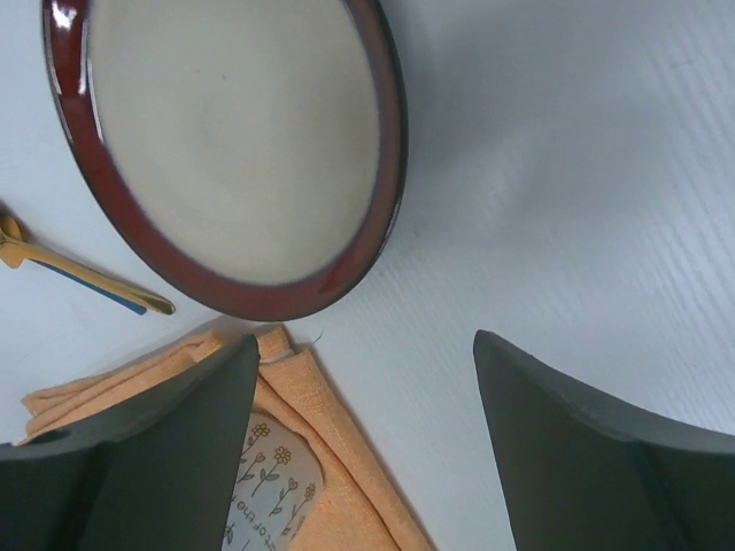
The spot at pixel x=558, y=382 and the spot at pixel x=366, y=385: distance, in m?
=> 0.178 meters
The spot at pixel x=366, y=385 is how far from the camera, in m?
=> 0.262 meters
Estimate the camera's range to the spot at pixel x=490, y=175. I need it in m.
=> 0.174 meters
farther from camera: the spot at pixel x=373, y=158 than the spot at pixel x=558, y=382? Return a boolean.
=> true
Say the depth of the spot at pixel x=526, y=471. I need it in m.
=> 0.100 meters
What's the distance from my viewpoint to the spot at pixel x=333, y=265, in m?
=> 0.223 meters
